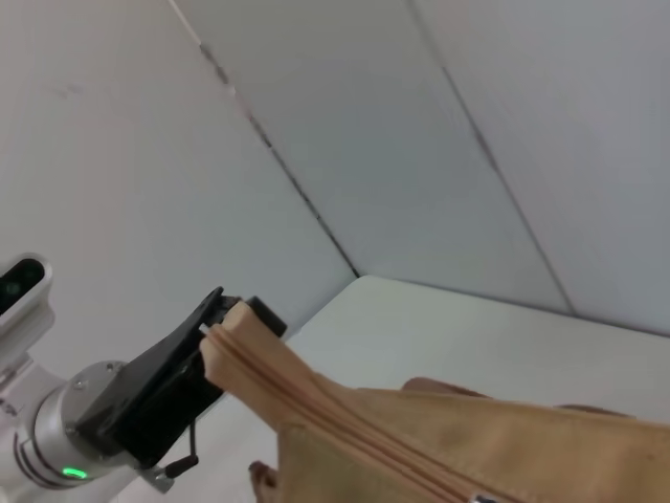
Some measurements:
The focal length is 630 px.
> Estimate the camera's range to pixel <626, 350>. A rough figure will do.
52 centimeters
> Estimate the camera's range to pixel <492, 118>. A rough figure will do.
48 centimeters
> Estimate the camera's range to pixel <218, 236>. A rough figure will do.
84 centimeters
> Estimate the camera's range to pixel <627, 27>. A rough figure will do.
35 centimeters
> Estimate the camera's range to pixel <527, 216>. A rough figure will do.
53 centimeters
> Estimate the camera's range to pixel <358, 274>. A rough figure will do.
95 centimeters
